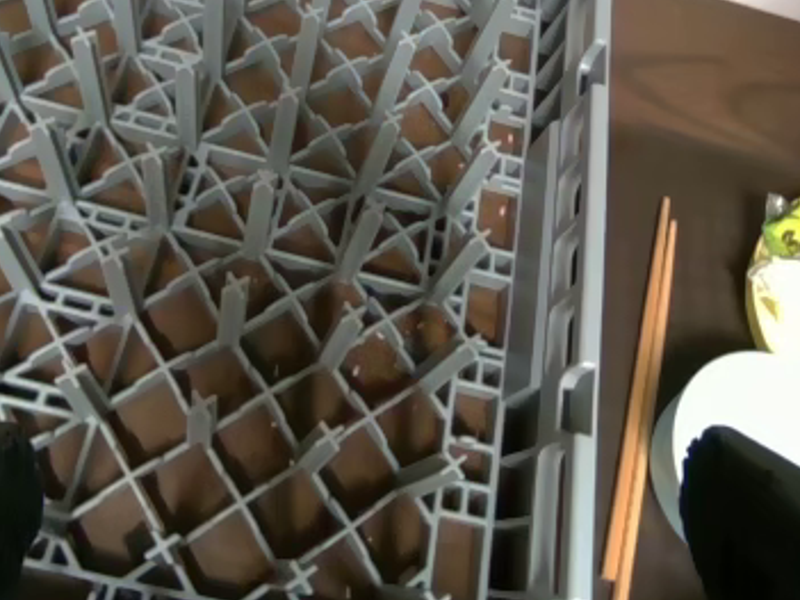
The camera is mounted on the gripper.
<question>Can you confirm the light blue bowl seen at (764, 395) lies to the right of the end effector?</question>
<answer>yes</answer>
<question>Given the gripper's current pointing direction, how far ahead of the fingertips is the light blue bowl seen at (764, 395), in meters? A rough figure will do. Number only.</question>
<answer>0.25</answer>
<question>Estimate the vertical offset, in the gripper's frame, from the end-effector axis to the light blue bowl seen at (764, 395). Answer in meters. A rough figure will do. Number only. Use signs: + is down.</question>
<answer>0.20</answer>
